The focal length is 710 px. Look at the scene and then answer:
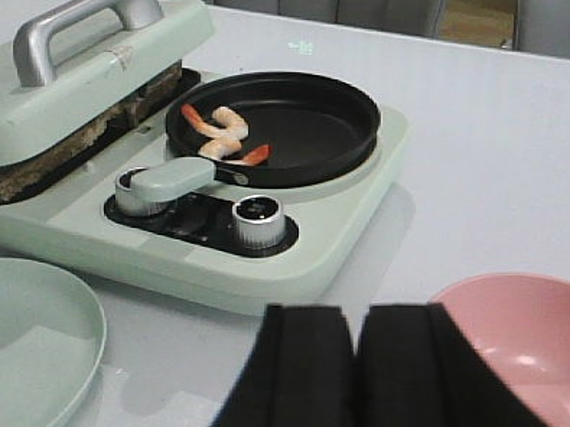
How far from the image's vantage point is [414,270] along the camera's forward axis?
1.664ft

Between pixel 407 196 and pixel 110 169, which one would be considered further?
pixel 407 196

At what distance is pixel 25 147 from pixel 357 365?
0.40m

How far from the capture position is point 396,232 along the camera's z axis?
0.55m

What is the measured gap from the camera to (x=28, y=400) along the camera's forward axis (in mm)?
416

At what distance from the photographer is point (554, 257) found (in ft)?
1.70

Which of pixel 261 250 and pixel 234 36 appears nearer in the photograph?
pixel 261 250

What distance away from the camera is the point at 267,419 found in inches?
3.30

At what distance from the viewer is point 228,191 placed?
49.1 cm

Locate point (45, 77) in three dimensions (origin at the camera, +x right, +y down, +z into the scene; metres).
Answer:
(-0.154, -0.088, 0.469)

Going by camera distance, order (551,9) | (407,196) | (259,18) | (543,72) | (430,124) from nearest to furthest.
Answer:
(407,196) → (430,124) → (543,72) → (259,18) → (551,9)

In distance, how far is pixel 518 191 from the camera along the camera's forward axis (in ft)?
1.95

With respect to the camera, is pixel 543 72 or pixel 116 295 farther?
pixel 543 72

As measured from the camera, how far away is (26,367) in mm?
437

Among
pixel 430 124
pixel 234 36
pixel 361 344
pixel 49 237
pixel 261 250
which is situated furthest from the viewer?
pixel 234 36

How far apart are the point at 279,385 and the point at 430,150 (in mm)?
584

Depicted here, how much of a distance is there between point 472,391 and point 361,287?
1.350 feet

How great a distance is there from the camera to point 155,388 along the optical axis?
0.42 metres

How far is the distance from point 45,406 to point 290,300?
0.14 m

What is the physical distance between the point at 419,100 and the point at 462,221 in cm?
22.6

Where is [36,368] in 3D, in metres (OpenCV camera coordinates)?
(-0.143, 0.089, 0.436)

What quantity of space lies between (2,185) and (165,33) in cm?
17.0

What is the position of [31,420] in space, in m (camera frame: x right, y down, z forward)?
(-0.135, 0.110, 0.405)
